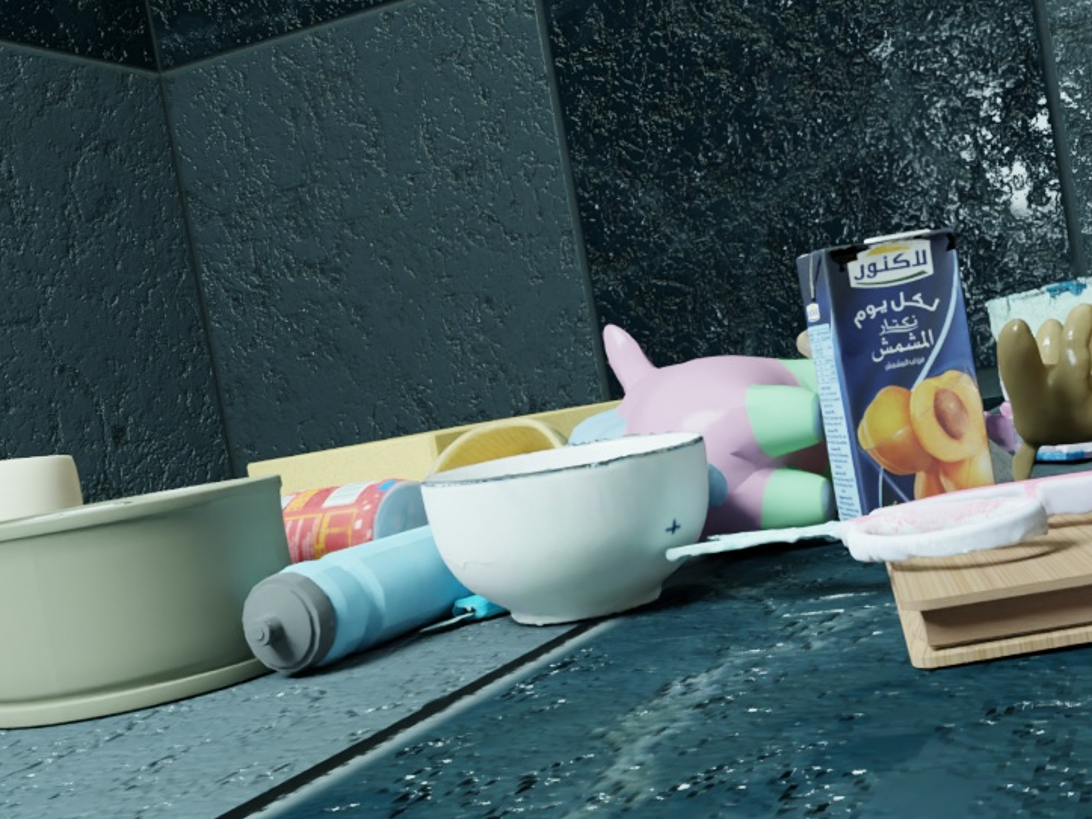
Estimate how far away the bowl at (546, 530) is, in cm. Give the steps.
Edges: (435, 546), (708, 501)
Real size ≈ 11.0 cm
Size in pixels = √((708 − 435)² + (546 − 501)²) = 277 px
Focal length ≈ 1390 px
Depth = focal length × real size / size in pixels = 1390 × 11.0 / 277 = 55.2 cm
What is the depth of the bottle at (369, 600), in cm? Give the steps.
Edges: (245, 640), (444, 562)
Real size ≈ 8.5 cm
Size in pixels = √((444 − 245)² + (640 − 562)²) = 214 px
Depth = focal length × real size / size in pixels = 1390 × 8.5 / 214 = 55.2 cm
